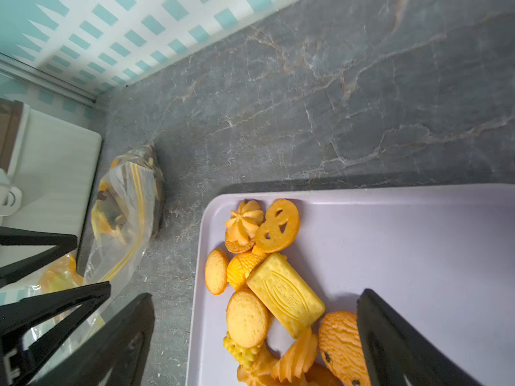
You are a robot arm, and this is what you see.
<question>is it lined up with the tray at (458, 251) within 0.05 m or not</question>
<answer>No.</answer>
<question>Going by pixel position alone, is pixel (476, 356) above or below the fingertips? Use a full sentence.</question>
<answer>Pixel (476, 356) appears below the fingertips in the image.</answer>
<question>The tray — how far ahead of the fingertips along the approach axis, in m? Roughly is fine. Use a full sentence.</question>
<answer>Ignoring sideways offset, the tray is ahead of the fingertips along the tool axis by 0.04 m.</answer>
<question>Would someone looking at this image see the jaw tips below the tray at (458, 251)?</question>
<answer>Yes.</answer>
